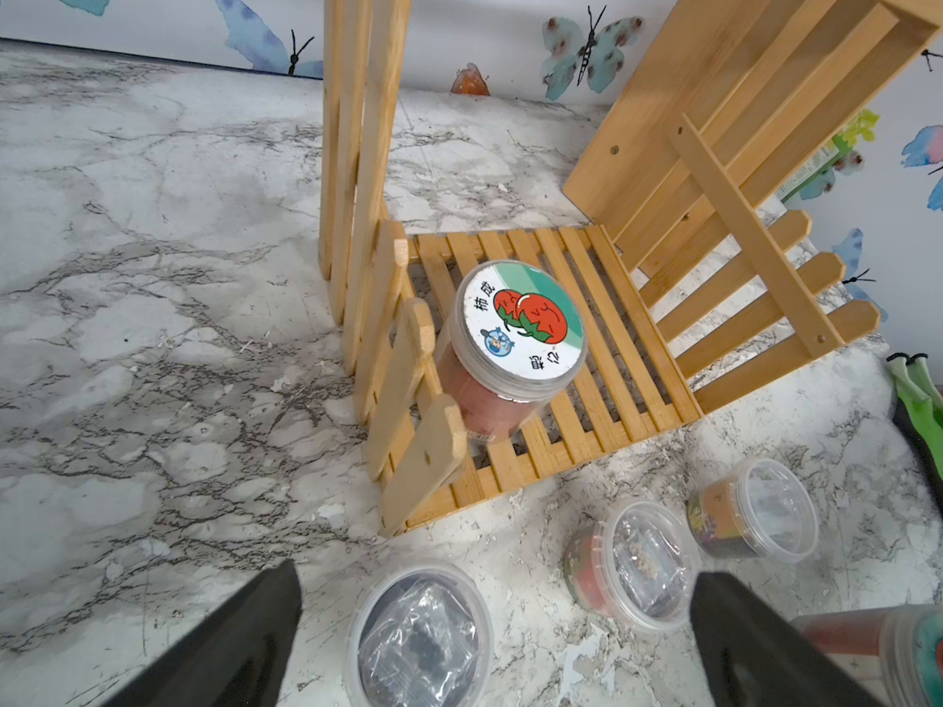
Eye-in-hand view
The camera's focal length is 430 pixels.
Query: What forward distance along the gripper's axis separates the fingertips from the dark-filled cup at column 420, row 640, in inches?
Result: 2.2 inches
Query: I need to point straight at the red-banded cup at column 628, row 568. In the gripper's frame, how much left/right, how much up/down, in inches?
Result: right by 3.1 inches, then down by 5.2 inches
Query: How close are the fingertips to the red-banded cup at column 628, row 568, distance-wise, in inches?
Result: 7.3 inches
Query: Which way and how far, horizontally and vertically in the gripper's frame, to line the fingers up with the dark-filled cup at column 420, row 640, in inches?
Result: left by 1.3 inches, then down by 4.5 inches
